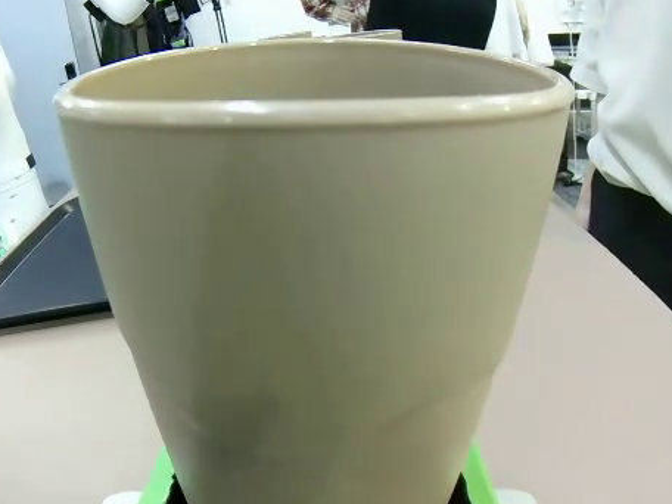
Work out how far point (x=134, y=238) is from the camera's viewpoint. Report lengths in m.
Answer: 0.060
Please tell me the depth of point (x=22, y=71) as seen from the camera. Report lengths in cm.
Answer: 345.5
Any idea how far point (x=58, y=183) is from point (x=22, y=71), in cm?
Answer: 96.2
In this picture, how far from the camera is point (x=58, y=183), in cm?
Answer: 386.4
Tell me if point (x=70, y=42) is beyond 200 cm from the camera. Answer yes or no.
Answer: yes
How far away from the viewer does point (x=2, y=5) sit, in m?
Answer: 3.245
